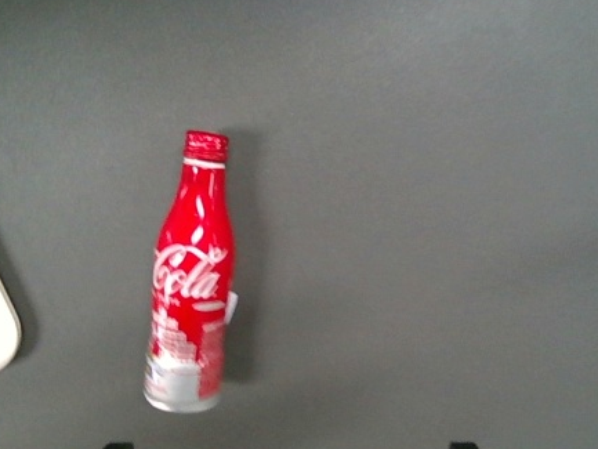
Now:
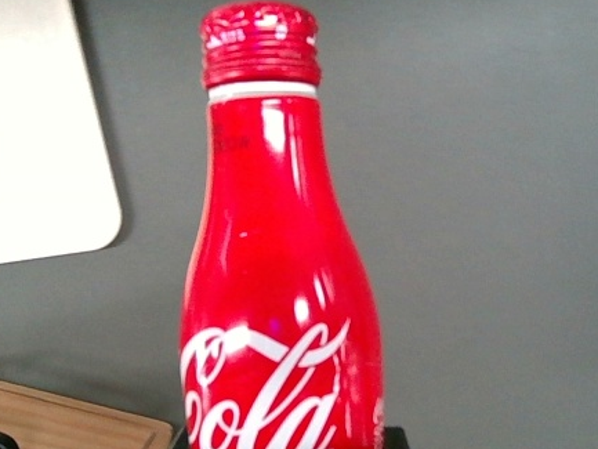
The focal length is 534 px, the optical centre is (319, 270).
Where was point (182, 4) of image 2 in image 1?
[37, 49]
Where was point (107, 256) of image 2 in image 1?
[10, 377]
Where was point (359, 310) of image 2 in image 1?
moved
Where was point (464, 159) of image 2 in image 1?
[431, 178]
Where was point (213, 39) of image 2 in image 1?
moved
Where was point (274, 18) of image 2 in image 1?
moved
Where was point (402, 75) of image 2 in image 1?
[330, 86]
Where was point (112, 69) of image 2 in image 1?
out of view
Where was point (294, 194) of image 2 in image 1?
moved
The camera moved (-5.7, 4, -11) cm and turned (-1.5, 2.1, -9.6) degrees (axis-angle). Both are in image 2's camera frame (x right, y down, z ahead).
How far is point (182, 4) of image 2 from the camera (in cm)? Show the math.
In image 1: (37, 49)
Lens distortion: small
With the camera's turn undone = (37, 49) rotated by (1.5, -2.1, 9.6) degrees = (52, -19)
Shift in x = 52 - 182 = -130 px
Pixels from centre = 52 - 319 = -267 px
Depth = (focal length * move right - pixels from centre * move ahead) / shift = (534 * (-5.7) - (-267) * (-11)) / (-130) = (-3043.8 - 2937) / (-130) = -5980.8 / (-130) = 46.0 cm
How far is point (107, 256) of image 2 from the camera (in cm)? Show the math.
In image 1: (10, 377)
Lens distortion: small
With the camera's turn undone = (10, 377) rotated by (1.5, -2.1, 9.6) degrees = (-28, 309)
Shift in x = -28 - 107 = -135 px
Pixels from centre = -28 - 319 = -347 px
Depth = (focal length * move right - pixels from centre * move ahead) / shift = (534 * (-5.7) - (-347) * (-11)) / (-135) = (-3043.8 - 3817) / (-135) = -6860.8 / (-135) = 50.8 cm
